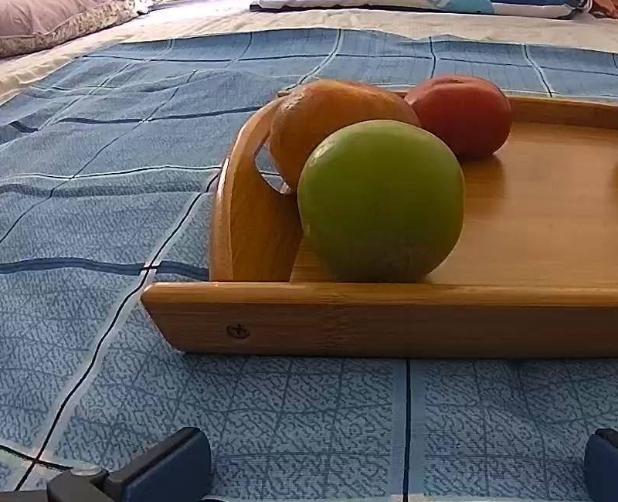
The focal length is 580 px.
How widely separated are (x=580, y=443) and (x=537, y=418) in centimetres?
1.5

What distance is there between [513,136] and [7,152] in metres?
0.363

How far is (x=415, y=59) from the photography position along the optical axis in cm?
55.0

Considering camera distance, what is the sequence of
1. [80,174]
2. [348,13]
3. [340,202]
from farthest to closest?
[348,13] → [80,174] → [340,202]

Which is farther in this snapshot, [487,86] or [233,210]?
[487,86]

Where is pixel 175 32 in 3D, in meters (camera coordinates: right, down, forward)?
(-0.254, -0.400, 0.992)

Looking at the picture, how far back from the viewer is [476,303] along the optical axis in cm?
16.3

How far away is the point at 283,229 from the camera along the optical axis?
233 millimetres

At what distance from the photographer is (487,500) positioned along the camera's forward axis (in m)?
0.122

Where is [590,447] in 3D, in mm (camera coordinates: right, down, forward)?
(67, 47, 121)

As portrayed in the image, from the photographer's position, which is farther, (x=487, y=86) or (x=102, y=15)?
(x=102, y=15)

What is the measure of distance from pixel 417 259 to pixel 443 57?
449mm

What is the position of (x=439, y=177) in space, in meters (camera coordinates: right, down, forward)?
(0.041, -0.024, 0.179)

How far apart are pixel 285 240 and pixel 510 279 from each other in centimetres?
8.8

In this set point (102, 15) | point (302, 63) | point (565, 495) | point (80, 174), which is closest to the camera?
point (565, 495)

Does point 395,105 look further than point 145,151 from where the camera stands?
No

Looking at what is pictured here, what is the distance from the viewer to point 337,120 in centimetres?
22.3

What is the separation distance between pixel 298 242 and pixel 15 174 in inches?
9.38

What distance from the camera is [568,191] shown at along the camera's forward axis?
26.8 cm

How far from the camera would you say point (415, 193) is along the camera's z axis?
0.576ft

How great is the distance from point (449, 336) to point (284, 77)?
0.363 metres

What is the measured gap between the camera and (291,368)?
0.175m

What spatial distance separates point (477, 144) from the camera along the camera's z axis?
0.296m
